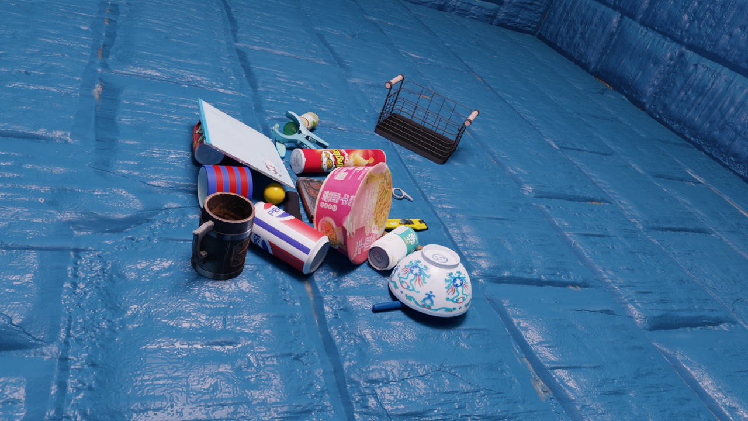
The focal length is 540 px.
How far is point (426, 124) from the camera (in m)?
1.356
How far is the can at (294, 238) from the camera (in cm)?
87.5
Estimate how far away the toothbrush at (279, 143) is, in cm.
118.9
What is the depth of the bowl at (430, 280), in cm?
90.2
